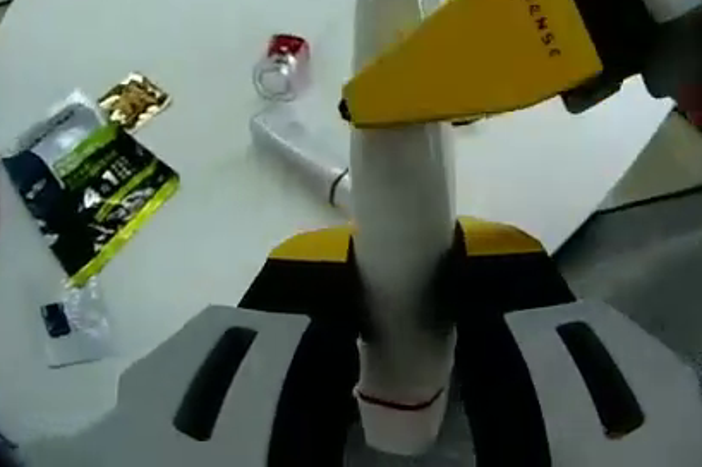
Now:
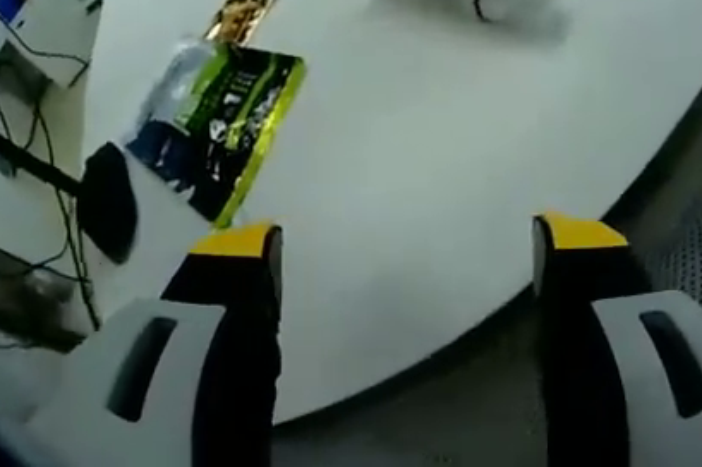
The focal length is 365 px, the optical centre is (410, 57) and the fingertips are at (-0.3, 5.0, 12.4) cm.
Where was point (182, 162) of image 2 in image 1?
[52, 207]
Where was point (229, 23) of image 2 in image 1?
[125, 103]
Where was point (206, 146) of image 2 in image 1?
[77, 205]
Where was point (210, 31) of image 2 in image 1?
[105, 99]
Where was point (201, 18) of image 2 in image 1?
[102, 80]
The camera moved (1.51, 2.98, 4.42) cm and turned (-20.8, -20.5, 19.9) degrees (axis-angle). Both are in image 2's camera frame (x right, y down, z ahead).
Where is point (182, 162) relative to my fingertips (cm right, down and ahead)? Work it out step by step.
Match in image 1: (52, 207)
Lens distortion: too large to triangulate
Depth by eye ≈ 20.2 cm
Right of the camera ≈ -15.2 cm
Down from the camera ≈ 7.0 cm
From the fingertips = (right, down, depth) − fingertips = (-15.2, 7.0, 20.2) − (-0.3, 5.0, 12.4) = (-14.9, 2.0, 7.8) cm
Between the fingers? no
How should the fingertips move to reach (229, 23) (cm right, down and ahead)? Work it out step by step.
Match in image 1: (125, 103)
Lens distortion: too large to triangulate
Depth by eye ≈ 27.3 cm
Right of the camera ≈ -14.9 cm
Down from the camera ≈ -2.8 cm
From the fingertips = (right, down, depth) − fingertips = (-14.9, -2.8, 27.3) − (-0.3, 5.0, 12.4) = (-14.6, -7.8, 14.9) cm
Between the fingers? no
